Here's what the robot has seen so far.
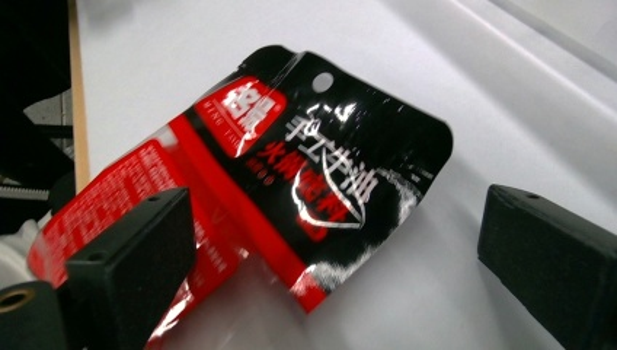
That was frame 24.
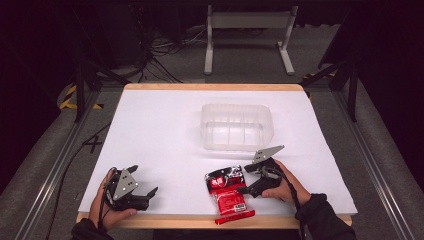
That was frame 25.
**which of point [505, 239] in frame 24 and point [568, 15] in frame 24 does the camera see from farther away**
Point [568, 15] in frame 24.

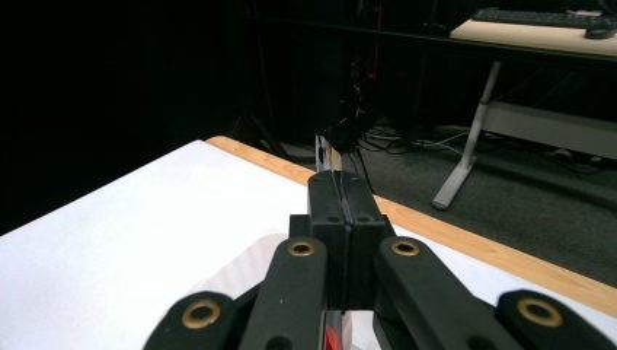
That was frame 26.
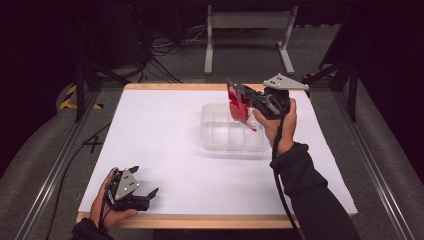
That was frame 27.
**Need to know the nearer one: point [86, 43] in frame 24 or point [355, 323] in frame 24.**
Point [355, 323] in frame 24.

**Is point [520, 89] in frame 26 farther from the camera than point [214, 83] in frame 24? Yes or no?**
Yes.

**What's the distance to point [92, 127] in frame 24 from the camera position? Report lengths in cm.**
~18.6 centimeters.

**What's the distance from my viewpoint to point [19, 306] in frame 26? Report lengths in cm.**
~32.5 centimeters.

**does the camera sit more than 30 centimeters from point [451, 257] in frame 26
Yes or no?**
Yes.

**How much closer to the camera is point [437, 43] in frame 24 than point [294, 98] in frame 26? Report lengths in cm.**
155.4 centimeters.

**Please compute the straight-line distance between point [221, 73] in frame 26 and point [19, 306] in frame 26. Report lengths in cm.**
~115.1 centimeters.

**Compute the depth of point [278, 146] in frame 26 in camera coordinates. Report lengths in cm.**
~160.7 centimeters.

